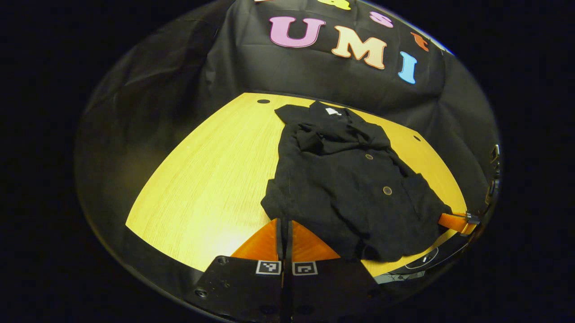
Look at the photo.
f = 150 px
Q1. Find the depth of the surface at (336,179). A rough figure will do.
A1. 213 millimeters

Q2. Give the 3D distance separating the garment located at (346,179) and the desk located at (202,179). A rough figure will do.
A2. 234 millimeters

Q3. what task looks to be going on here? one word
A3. Folding

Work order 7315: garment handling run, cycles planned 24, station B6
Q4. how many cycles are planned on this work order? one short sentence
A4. The work order plans 24 cycles.

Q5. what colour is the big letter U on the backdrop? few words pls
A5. pink / light purple

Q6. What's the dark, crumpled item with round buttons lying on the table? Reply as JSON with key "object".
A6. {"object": "shirt"}

